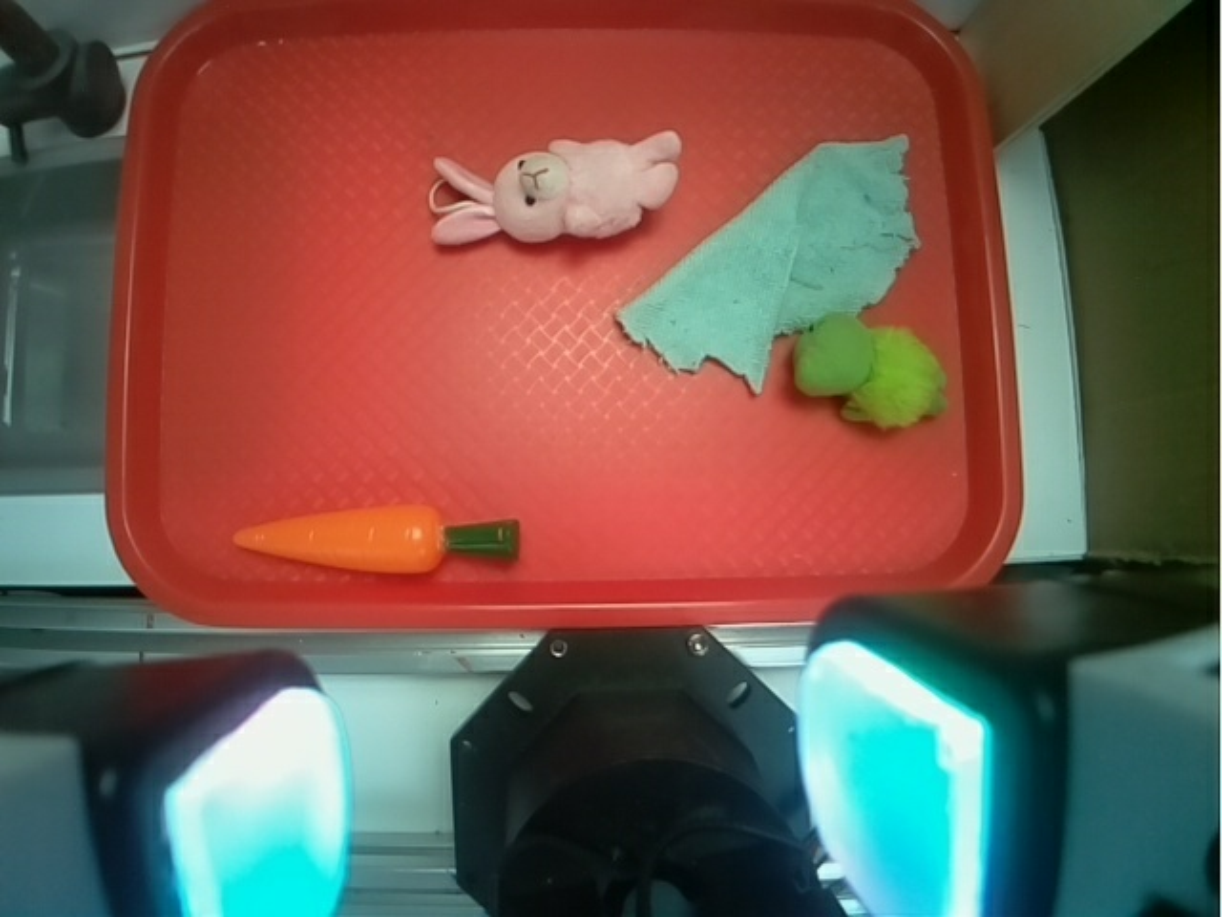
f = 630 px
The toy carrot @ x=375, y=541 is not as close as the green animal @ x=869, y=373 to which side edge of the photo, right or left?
Right
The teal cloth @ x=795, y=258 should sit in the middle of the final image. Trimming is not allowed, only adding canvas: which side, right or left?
Right
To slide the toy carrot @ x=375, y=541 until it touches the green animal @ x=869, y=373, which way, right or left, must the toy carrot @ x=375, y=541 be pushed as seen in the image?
Right
